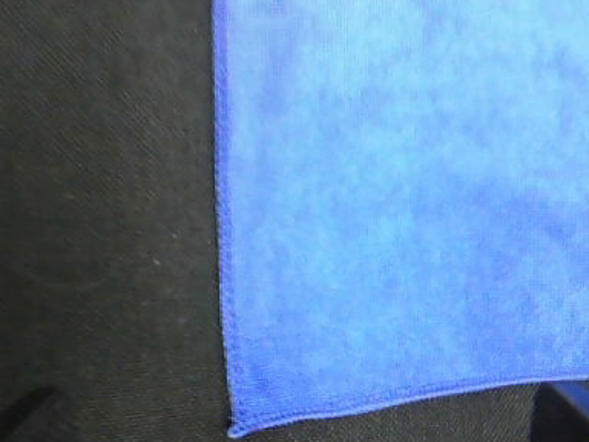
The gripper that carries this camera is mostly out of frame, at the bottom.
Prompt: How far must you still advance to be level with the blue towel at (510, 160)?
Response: 0.225 m

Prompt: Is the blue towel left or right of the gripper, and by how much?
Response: 0.095 m right

